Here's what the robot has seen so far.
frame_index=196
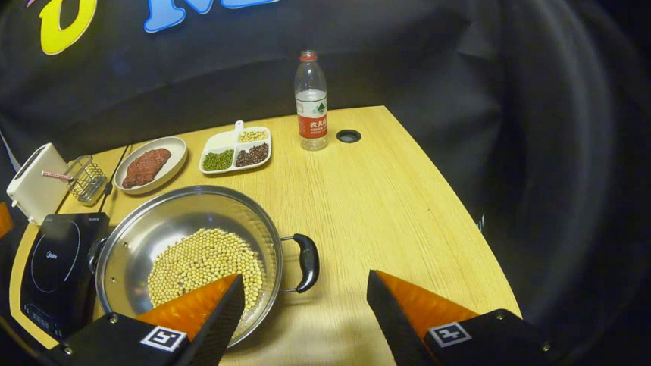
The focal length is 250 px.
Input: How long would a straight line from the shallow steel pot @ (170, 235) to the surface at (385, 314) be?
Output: 35.0 cm.
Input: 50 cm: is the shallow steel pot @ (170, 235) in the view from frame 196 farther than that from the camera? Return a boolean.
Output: False
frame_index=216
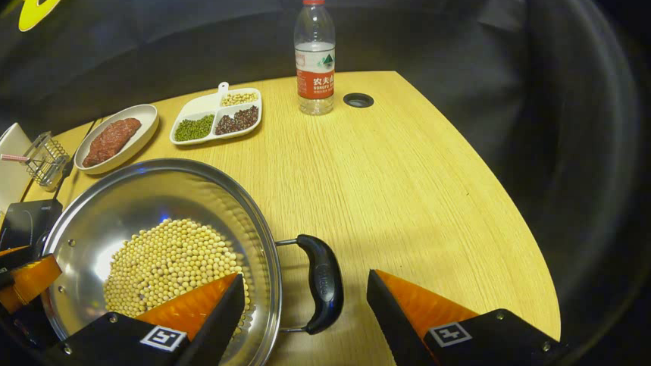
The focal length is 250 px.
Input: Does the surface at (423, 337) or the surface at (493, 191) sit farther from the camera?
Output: The surface at (493, 191).
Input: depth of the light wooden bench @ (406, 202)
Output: 25.9 cm.
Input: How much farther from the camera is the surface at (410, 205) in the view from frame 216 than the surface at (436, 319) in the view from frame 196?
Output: 17.1 cm.
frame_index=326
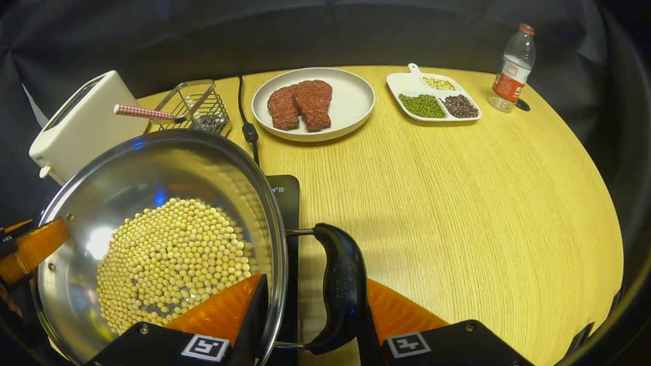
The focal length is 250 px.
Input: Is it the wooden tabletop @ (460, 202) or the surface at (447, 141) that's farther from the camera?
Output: The surface at (447, 141).
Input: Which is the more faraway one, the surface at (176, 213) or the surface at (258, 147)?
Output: The surface at (258, 147).
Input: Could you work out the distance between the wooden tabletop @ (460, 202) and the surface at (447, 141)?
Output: 12.1 cm.
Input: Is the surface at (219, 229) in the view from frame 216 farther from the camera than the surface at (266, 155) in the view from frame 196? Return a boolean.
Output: False
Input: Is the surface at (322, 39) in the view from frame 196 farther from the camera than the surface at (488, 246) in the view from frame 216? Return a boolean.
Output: True
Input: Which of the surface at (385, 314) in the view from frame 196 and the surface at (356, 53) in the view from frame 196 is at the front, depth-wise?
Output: The surface at (385, 314) in the view from frame 196.
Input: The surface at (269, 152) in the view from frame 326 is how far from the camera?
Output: 35.0 cm.
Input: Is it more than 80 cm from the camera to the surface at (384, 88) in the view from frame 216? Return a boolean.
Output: False
